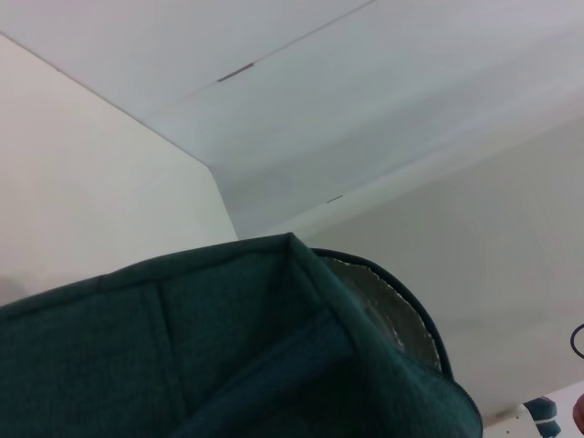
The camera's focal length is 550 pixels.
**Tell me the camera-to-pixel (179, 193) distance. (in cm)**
around 64.3 cm

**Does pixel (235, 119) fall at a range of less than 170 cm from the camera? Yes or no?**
yes

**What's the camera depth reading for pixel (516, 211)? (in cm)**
around 143.9 cm

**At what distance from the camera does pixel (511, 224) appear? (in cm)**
around 144.1 cm

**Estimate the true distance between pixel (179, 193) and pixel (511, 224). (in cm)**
around 106.4 cm

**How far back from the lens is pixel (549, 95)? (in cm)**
around 108.0 cm

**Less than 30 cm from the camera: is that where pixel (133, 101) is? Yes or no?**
no

